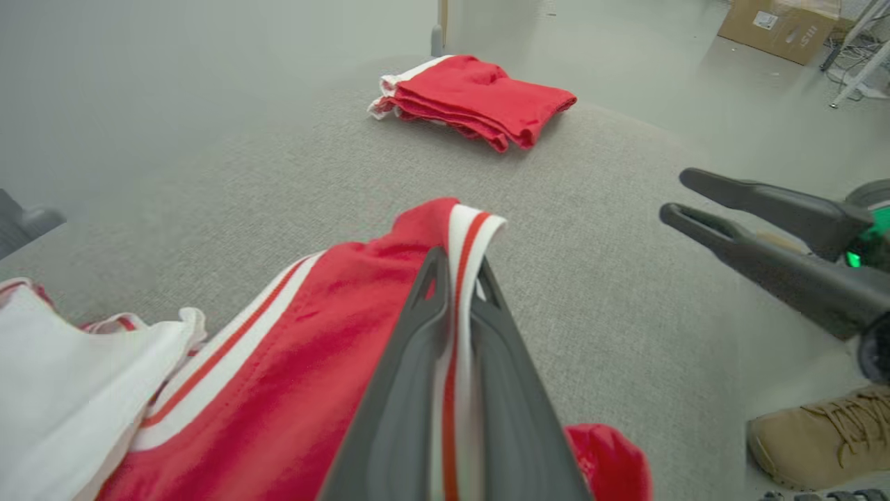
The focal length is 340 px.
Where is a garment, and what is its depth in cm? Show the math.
Pixel: (455, 91)
Edge pixels: (383, 76), (548, 121)
Span in pixels = sqrt((548 - 383)^2 + (121 - 76)^2) = 171 px
Actual span ≈ 15.8 cm
Distance = focal length * actual span / span in pixels = 340 * 15.8 / 171 = 31.4 cm
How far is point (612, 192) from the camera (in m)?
0.305
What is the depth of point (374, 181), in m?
0.279
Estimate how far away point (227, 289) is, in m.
0.201
